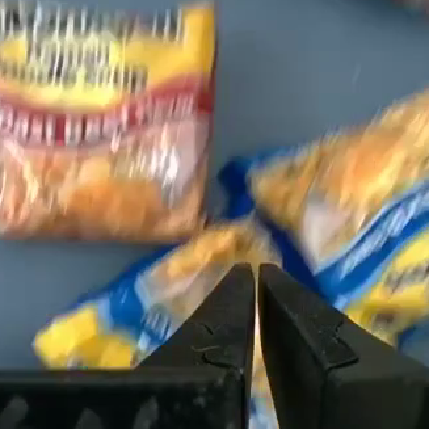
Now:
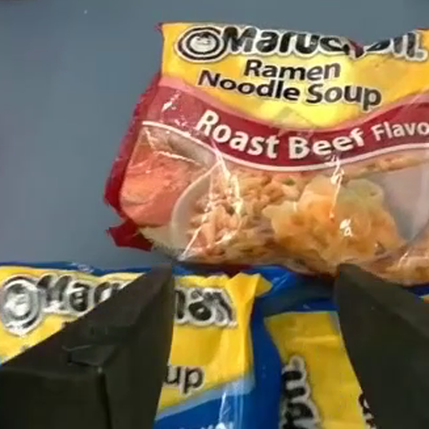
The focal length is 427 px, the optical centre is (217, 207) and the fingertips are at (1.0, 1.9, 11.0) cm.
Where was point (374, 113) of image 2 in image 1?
[140, 94]
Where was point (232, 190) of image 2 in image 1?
[23, 173]
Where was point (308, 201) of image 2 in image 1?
[86, 179]
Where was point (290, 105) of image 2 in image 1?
[68, 89]
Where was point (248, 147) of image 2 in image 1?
[31, 132]
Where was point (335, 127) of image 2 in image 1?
[107, 110]
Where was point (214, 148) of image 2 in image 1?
[2, 134]
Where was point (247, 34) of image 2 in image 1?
[27, 16]
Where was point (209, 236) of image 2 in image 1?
[10, 217]
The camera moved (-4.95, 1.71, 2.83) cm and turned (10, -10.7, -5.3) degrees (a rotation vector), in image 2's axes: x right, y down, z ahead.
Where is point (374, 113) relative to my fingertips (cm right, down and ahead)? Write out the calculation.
Same point in image 1: (140, 94)
Lens distortion: small
With the camera's turn undone = (140, 94) rotated by (-10, 10.7, 5.3) degrees = (229, 169)
Parallax in x = 229 − 374 = -145 px
Pixels from centre = 229 − 217 = 12 px
Depth = (focal length × move right − pixels from centre × move ahead) / parallax = (427 × (-4.95) − 12 × 2.83) / (-145) = (-2113.65 − 33.96) / (-145) = -2147.61 / (-145) = 14.8 cm
Right of the camera = (x − centre x) × depth / focal length = (374 − 217) × 14.8 / 427 = 5.4 cm
Down from the camera = (y − centre y) × depth / focal length = (113 − 207) × 14.8 / 427 = -3.3 cm
From the fingertips = (right, down, depth) − fingertips = (5.4, -3.3, 14.8) − (1.0, 1.9, 11.0) = (4.4, -5.2, 3.8) cm
Between the fingers? no
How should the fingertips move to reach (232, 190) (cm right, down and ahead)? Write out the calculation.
Same point in image 1: (23, 173)
Lens distortion: small
With the camera's turn undone = (23, 173) rotated by (-10, 10.7, 5.3) degrees = (113, 234)
Parallax in x = 113 − 232 = -119 px
Pixels from centre = 113 − 217 = -104 px
Depth = (focal length × move right − pixels from centre × move ahead) / parallax = (427 × (-4.95) − (-104) × 2.83) / (-119) = (-2113.65 − (-294.32)) / (-119) = -1819.33 / (-119) = 15.3 cm
Right of the camera = (x − centre x) × depth / focal length = (232 − 217) × 15.3 / 427 = 0.5 cm
Down from the camera = (y − centre y) × depth / focal length = (190 − 207) × 15.3 / 427 = -0.6 cm
From the fingertips = (right, down, depth) − fingertips = (0.5, -0.6, 15.3) − (1.0, 1.9, 11.0) = (-0.5, -2.5, 4.3) cm
Between the fingers? no
